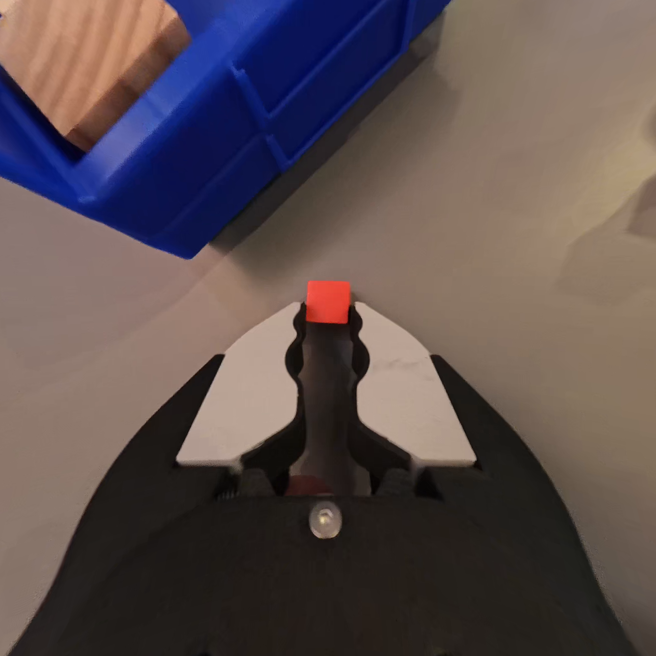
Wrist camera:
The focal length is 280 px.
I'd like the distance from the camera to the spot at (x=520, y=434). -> about 13.2 cm
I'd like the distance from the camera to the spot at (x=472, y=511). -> about 5.4 cm
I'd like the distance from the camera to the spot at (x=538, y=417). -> about 13.1 cm
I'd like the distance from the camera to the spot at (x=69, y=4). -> about 8.7 cm
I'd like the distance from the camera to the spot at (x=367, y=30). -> about 10.6 cm
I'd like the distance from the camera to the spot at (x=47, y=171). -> about 8.0 cm
